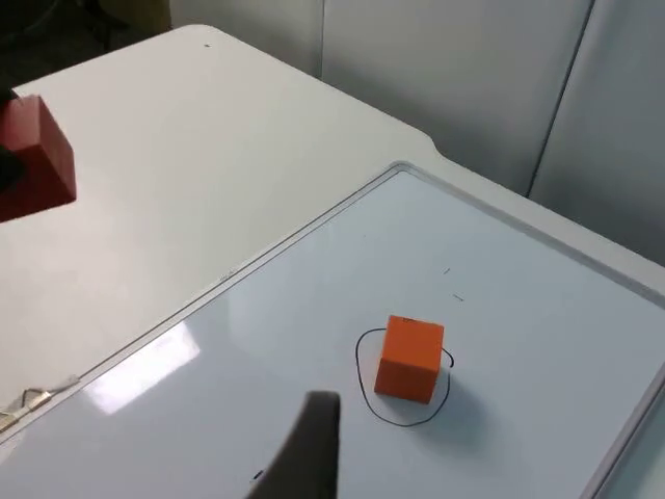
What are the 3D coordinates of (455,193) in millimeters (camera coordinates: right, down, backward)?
(152, -90, -775)

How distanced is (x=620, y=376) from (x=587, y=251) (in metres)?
0.175

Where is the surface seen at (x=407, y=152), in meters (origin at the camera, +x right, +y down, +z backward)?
(0.102, -0.154, -0.844)

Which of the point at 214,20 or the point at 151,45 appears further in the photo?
the point at 214,20

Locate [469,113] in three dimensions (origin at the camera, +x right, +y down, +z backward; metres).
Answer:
(0.189, -0.211, -0.871)

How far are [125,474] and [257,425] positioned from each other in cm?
10.7

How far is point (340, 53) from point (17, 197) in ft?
2.290

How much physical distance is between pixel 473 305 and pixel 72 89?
2.113 feet

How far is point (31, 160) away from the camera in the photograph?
0.365 metres

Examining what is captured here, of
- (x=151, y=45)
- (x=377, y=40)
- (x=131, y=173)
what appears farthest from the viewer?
(x=151, y=45)

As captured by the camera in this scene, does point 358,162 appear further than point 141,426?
Yes

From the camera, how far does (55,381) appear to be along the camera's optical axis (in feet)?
1.814

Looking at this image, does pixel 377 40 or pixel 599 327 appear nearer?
pixel 599 327

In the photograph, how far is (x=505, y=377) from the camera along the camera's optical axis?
57.6 centimetres

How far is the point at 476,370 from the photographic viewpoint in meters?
0.580

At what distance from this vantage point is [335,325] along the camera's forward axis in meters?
0.610

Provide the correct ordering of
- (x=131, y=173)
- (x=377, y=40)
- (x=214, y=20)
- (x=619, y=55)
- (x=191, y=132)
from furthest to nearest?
(x=214, y=20) → (x=377, y=40) → (x=191, y=132) → (x=131, y=173) → (x=619, y=55)

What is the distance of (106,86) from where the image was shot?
3.011 ft

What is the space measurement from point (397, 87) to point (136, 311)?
52.8 cm

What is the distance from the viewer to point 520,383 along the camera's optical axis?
574 millimetres

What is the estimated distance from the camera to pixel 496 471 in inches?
20.11

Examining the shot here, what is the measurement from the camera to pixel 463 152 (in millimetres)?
910

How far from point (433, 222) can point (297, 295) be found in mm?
197
